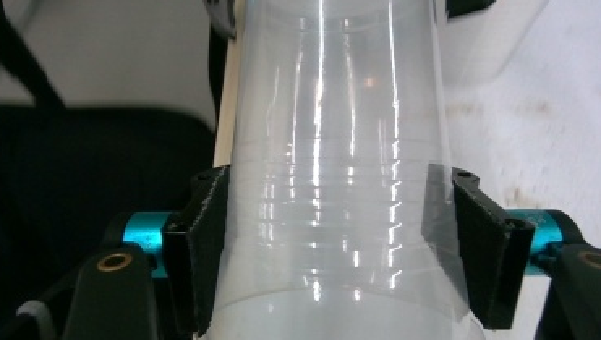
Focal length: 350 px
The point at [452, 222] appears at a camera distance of 0.09 m.
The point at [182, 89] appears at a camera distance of 1.11 m.
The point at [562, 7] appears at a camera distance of 0.29 m.
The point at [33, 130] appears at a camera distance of 0.38 m.
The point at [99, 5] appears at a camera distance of 1.33 m.
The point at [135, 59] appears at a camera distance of 1.19 m.
